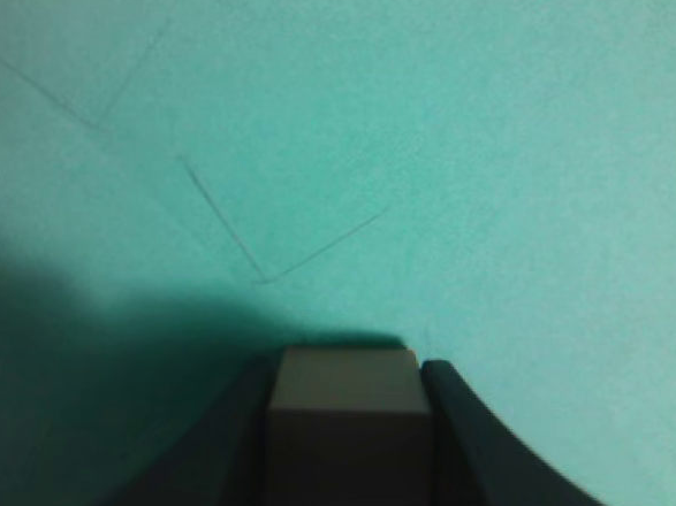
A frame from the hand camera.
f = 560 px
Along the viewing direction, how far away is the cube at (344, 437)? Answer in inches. 3.9
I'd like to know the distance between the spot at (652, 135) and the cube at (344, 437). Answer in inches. 3.5
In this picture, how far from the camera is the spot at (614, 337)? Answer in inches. 5.1
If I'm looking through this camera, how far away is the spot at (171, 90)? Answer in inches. 4.4
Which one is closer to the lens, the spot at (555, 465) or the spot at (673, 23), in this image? spot at (673, 23)
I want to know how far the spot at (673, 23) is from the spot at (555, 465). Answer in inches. 4.0
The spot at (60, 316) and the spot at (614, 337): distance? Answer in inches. 4.8
